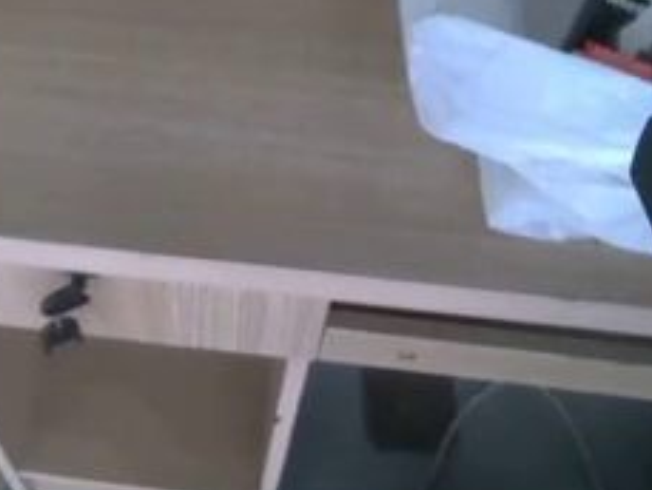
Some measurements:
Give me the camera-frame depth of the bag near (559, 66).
41.6 cm.
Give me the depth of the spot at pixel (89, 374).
106.9 cm.
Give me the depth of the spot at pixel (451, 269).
50.8 cm.
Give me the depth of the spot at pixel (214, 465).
105.3 cm.
